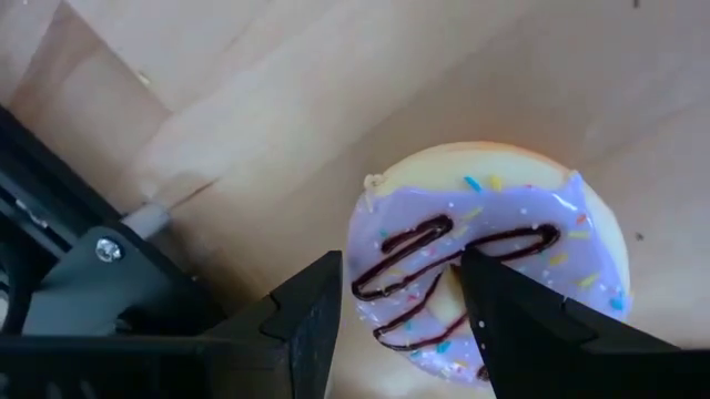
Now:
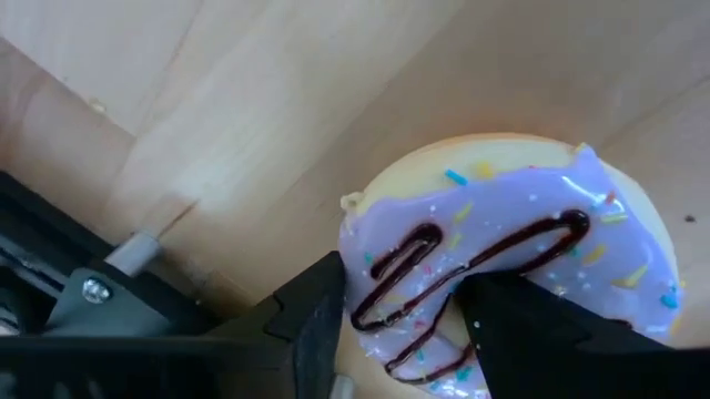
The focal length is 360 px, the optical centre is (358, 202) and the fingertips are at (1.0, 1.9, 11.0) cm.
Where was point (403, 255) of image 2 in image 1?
[414, 236]
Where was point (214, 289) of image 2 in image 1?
[214, 267]
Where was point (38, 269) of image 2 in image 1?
[46, 225]
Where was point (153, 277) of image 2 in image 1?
[155, 249]
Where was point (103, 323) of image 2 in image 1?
[108, 282]
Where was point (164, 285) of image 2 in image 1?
[165, 257]
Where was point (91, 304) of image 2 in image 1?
[101, 262]
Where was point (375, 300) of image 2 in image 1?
[379, 271]
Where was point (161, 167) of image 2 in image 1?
[188, 144]
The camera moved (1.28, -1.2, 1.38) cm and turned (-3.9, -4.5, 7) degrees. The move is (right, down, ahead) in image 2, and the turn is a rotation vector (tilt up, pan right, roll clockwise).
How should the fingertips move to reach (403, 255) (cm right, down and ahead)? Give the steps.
In image 1: (414, 236)
Lens distortion: small
With the camera's turn undone = (414, 236) rotated by (3.9, 4.5, -7) degrees = (445, 203)
Shift in y = 203 - 255 = -52 px
Pixels from centre = 203 - 202 = 1 px
Depth = (focal length × move down - pixels from centre × move ahead) / shift = (360 × (-1.2) - 1 × 1.38) / (-52) = (-432 - 1.38) / (-52) = -433.38 / (-52) = 8.3 cm
Right of the camera = (x - centre x) × depth / focal length = (403 - 358) × 8.3 / 360 = 1.0 cm
Down from the camera = (y - centre y) × depth / focal length = (255 - 202) × 8.3 / 360 = 1.2 cm
From the fingertips = (right, down, depth) - fingertips = (1.0, 1.2, 8.3) - (1.0, 1.9, 11.0) = (0.0, -0.7, -2.7) cm
Is that point where the fingertips would close? maybe
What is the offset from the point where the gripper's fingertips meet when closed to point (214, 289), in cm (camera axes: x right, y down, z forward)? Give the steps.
In image 1: (214, 267)
Lens distortion: small
With the camera's turn undone = (214, 267) rotated by (3.9, 4.5, -7) degrees = (254, 255)
Shift in x = 254 - 214 = 40 px
Pixels from centre = 254 - 358 = -104 px
Depth = (focal length × move right - pixels from centre × move ahead) / shift = (360 × 1.28 - (-104) × 1.38) / 40 = (460.8 - (-143.52)) / 40 = 604.32 / 40 = 15.1 cm
Right of the camera = (x - centre x) × depth / focal length = (214 - 358) × 15.1 / 360 = -6.0 cm
Down from the camera = (y - centre y) × depth / focal length = (289 - 202) × 15.1 / 360 = 3.6 cm
From the fingertips = (right, down, depth) - fingertips = (-6.0, 3.6, 15.1) - (1.0, 1.9, 11.0) = (-7.0, 1.7, 4.1) cm
Is that point where the fingertips would close? no
